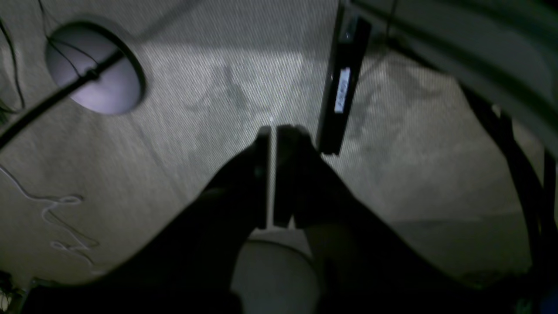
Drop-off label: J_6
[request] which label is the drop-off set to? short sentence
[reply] The drop-off label is J_6.
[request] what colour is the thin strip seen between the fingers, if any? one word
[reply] White
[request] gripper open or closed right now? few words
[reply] Nearly closed
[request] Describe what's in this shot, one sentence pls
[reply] A dark gripper points at a worn grey surface with a black labelled bar, a round pale disc, a thin loose white cable and some dark cables around it.
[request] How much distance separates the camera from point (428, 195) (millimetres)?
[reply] 814 mm
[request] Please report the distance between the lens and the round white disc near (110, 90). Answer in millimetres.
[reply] 621 mm
